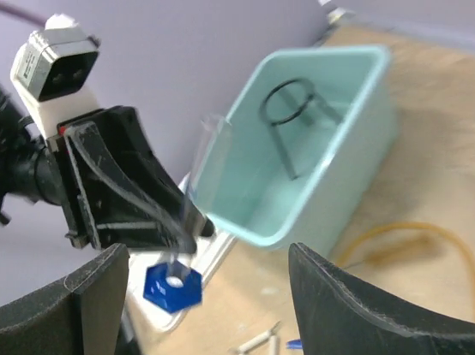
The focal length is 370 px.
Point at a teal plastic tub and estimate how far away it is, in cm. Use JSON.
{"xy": [276, 210], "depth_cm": 61.6}
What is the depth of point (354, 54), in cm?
47.4
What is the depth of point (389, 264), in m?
0.467
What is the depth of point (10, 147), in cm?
30.2
